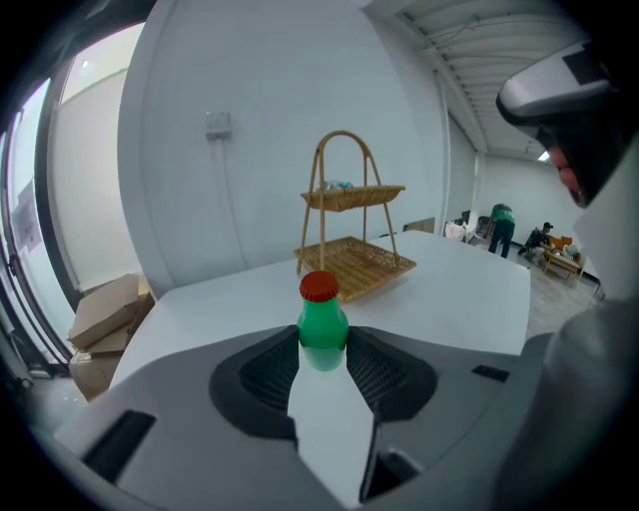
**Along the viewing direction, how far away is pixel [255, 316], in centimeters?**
28.9

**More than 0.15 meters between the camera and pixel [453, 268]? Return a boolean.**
True

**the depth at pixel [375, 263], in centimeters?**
40.9

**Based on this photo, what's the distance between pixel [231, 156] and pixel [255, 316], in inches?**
19.9

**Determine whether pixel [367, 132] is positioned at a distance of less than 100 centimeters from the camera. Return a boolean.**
True

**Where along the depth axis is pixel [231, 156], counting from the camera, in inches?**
16.2

